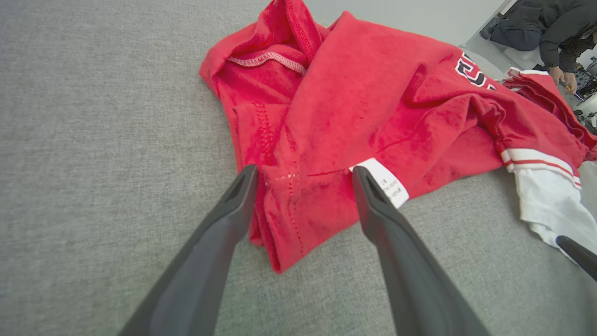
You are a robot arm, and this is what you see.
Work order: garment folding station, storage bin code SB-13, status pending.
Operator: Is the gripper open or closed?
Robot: The gripper is open, with its two fingers apart.
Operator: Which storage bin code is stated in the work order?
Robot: SB-13
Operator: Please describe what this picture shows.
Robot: A red garment with white details lies crumpled on a grey surface beneath two dark gripper fingers, while part of a person in dark clothing is visible in the upper right corner.
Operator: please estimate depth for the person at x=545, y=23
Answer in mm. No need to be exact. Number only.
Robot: 1767
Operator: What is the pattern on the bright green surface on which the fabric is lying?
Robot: The surface is not bright green; it is a plain grey.
